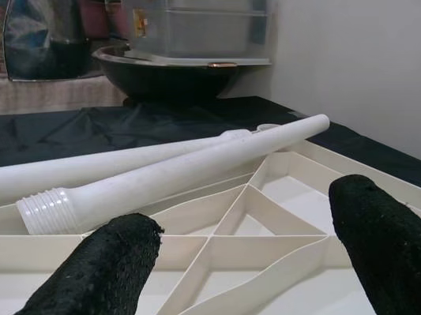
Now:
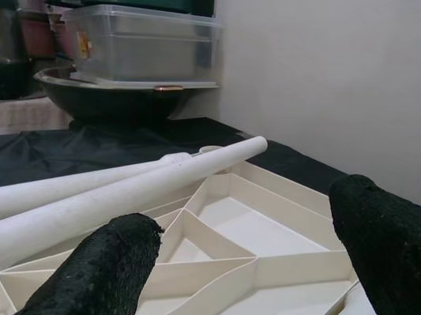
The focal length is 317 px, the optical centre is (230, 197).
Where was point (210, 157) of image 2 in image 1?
[271, 134]
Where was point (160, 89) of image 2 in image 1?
[214, 66]
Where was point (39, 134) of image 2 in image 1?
[99, 110]
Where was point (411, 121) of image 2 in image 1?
out of view
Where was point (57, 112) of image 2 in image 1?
[111, 90]
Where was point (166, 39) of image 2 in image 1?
[221, 15]
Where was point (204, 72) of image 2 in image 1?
[257, 48]
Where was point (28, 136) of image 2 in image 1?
[89, 112]
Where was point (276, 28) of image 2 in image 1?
out of view
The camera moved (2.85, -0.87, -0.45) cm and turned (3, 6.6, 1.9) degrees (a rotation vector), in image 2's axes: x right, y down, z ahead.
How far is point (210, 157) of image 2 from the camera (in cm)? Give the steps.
In image 1: (271, 134)
Lens distortion: small
Without the rotation = (271, 134) rotated by (-3, -6.6, -1.9) degrees = (232, 151)
Disparity in x = 232 - 210 = 22 px
Pixels from centre = 232 - 230 = 2 px
Depth = (focal length * move right - pixels from centre * move ahead) / disparity = (317 * 2.85 - 2 * (-0.45)) / 22 = (903.45 - (-0.9)) / 22 = 904.35 / 22 = 41.1 cm
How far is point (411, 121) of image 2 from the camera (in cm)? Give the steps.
In image 1: out of view, so can't triangulate
Depth ~ 47.3 cm
